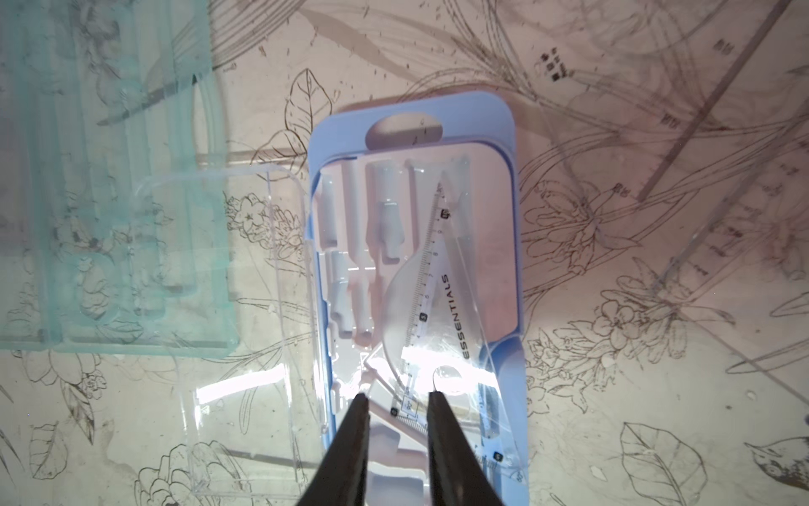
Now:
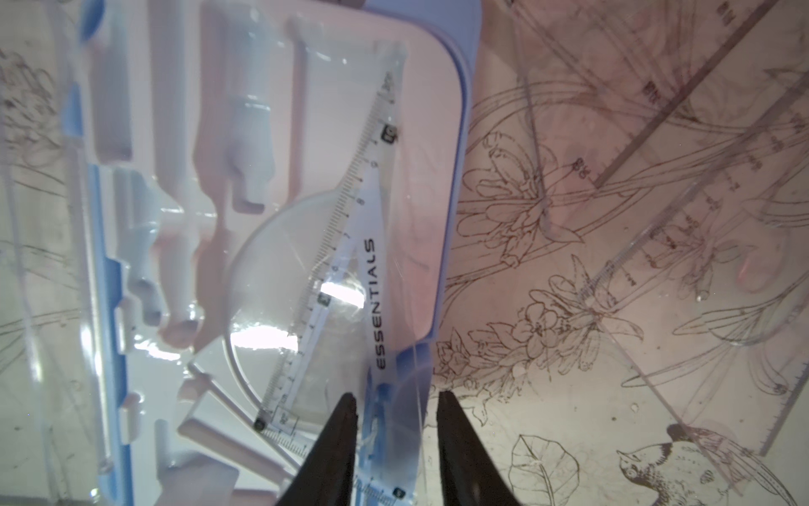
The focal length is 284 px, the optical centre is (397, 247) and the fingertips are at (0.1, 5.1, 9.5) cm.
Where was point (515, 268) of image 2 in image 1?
[583, 275]
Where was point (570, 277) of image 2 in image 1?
[637, 276]
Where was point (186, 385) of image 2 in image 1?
[365, 374]
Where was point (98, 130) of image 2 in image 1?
[320, 234]
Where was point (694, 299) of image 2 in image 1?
[784, 280]
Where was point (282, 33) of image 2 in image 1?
[402, 166]
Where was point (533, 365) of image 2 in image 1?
[620, 355]
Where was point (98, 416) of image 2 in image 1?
[317, 399]
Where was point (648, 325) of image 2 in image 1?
[737, 310]
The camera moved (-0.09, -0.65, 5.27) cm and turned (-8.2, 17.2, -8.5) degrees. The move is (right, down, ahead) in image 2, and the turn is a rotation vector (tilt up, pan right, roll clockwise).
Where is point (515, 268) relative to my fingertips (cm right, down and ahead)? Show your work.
In image 1: (583, 275)
Lens distortion: small
Without the rotation = (583, 275) rotated by (8.2, -17.2, 8.5) degrees = (475, 251)
Parallax in x = 475 - 515 = -40 px
Pixels from centre = 475 - 397 = 78 px
Depth = (focal length * move right - pixels from centre * move ahead) / parallax = (284 * (-0.09) - 78 * 5.27) / (-40) = (-25.56 - 411.06) / (-40) = -436.62 / (-40) = 10.9 cm
Right of the camera = (x - centre x) * depth / focal length = (515 - 397) * 10.9 / 284 = 4.5 cm
Down from the camera = (y - centre y) * depth / focal length = (268 - 247) * 10.9 / 284 = 0.8 cm
Offset = (right, down, depth) - fingertips = (4.5, 0.8, 10.9) - (0.1, 5.1, 9.5) = (4.4, -4.3, 1.4) cm
Would closing now pinch that exact spot? no
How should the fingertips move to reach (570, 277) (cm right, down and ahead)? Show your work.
In image 1: (637, 276)
Lens distortion: small
Without the rotation = (637, 276) rotated by (8.2, -17.2, 8.5) degrees = (513, 257)
Parallax in x = 513 - 570 = -57 px
Pixels from centre = 513 - 397 = 116 px
Depth = (focal length * move right - pixels from centre * move ahead) / parallax = (284 * (-0.09) - 116 * 5.27) / (-57) = (-25.56 - 611.32) / (-57) = -636.88 / (-57) = 11.2 cm
Right of the camera = (x - centre x) * depth / focal length = (570 - 397) * 11.2 / 284 = 6.8 cm
Down from the camera = (y - centre y) * depth / focal length = (277 - 247) * 11.2 / 284 = 1.2 cm
Offset = (right, down, depth) - fingertips = (6.8, 1.2, 11.2) - (0.1, 5.1, 9.5) = (6.7, -3.9, 1.7) cm
Would closing now pinch that exact spot? no
